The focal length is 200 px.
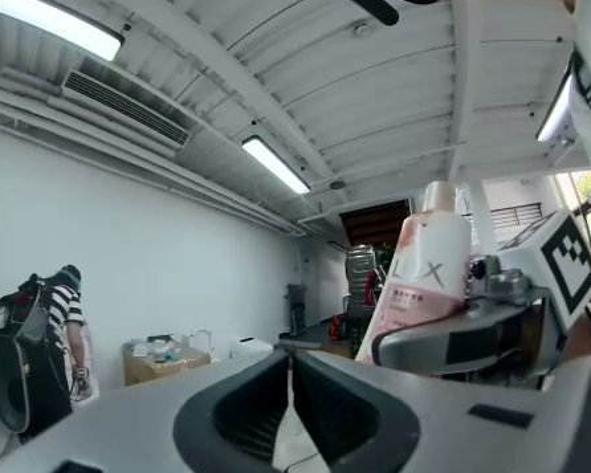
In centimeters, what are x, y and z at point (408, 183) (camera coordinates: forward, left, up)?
(308.3, -189.4, 91.2)

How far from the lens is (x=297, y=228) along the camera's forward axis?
4.393m

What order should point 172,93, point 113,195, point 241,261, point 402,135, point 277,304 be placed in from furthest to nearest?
1. point 277,304
2. point 241,261
3. point 402,135
4. point 113,195
5. point 172,93

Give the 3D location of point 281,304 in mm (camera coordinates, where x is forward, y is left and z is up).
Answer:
(4186, 302, -1476)

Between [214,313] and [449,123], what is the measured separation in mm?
4047

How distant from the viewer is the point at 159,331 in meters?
1.954

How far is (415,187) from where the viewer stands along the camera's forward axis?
3.039m

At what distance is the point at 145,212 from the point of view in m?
2.103

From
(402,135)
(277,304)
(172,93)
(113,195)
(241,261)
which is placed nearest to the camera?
(172,93)

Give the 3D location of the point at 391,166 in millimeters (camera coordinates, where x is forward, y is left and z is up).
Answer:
(2864, -1474, 1098)

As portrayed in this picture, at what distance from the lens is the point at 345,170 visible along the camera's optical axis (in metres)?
2.955

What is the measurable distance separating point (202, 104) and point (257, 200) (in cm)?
209.5

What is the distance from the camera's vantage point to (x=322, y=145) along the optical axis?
242.4cm

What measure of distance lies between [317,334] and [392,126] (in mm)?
4146

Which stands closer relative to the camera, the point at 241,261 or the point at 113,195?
the point at 113,195

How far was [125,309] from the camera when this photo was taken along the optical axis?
1.688 metres

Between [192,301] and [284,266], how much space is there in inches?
93.54

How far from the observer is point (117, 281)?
1.687m

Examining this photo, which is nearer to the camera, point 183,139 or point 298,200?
point 183,139

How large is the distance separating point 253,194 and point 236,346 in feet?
8.477

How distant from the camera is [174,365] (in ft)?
4.186

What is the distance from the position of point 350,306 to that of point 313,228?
2.026 metres

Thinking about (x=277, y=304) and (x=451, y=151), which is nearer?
(x=451, y=151)
